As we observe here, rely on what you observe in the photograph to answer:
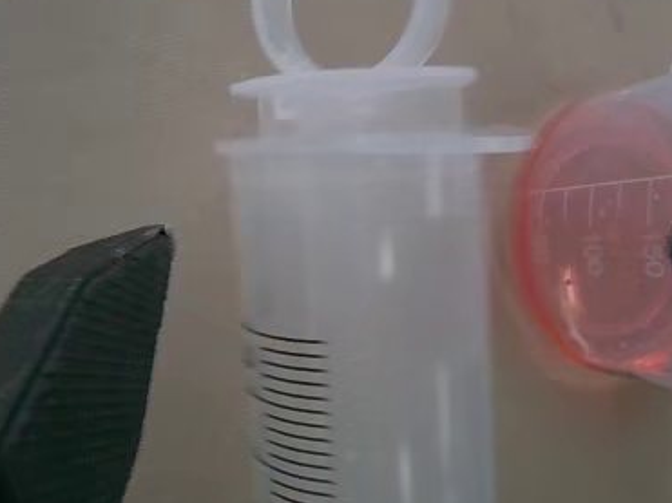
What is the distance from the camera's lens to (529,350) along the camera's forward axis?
0.484 feet

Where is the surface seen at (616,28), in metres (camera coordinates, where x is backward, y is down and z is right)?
(-0.168, -0.053, 0.066)

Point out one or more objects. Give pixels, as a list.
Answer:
- barrel (357, 386)

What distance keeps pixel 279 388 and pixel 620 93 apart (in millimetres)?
99

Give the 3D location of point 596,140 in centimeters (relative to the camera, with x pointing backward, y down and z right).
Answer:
(-14.4, -2.2, 5.2)

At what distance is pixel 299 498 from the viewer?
0.10 meters

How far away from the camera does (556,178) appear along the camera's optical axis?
5.88 inches

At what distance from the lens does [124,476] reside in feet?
0.27

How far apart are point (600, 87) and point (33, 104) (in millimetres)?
119

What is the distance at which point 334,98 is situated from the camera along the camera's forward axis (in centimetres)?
10.4

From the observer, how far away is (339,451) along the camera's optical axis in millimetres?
100

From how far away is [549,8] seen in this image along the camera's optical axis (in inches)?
6.34

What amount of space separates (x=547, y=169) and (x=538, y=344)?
0.04 metres

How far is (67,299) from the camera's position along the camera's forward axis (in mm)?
72
